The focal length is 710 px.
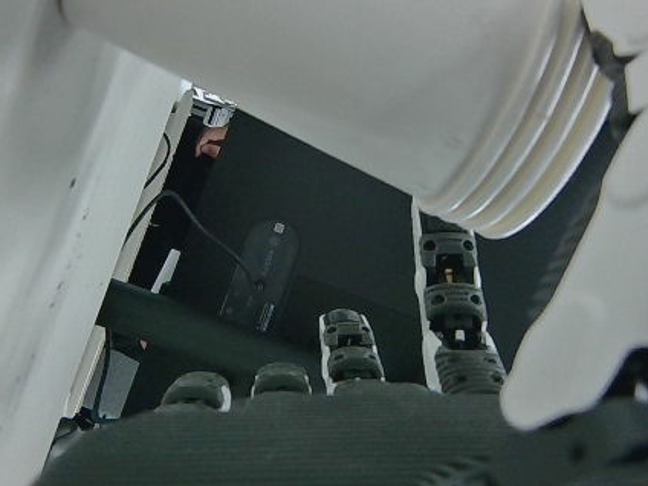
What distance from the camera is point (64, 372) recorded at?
1.176ft

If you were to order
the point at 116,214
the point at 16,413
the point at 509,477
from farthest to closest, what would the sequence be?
1. the point at 116,214
2. the point at 16,413
3. the point at 509,477

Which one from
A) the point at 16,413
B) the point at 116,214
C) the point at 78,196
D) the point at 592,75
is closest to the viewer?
the point at 592,75

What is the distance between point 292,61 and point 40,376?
21.0cm

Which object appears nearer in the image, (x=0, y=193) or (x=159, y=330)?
(x=0, y=193)

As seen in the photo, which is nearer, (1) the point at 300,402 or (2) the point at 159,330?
(1) the point at 300,402

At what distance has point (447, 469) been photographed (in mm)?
80

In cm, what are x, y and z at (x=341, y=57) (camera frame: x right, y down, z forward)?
(0.4, -4.0, 15.3)

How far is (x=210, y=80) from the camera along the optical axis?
17.1 centimetres

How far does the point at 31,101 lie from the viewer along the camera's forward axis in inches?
6.76

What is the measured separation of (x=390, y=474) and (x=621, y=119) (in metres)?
0.05

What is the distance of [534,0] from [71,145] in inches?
5.75

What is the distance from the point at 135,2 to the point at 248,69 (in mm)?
30

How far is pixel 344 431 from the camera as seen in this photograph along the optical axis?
3.41 inches

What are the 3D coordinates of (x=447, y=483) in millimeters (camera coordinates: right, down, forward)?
(13, 26, 78)

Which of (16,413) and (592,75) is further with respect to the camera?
(16,413)

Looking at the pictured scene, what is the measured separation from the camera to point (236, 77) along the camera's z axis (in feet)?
0.54

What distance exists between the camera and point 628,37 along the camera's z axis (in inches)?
3.85

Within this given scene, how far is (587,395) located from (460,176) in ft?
0.31

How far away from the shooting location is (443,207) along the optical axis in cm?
17.4

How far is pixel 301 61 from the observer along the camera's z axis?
15.6cm

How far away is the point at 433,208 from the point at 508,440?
10.3 cm

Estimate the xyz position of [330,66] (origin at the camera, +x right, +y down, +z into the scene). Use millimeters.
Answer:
(2, -39, 155)
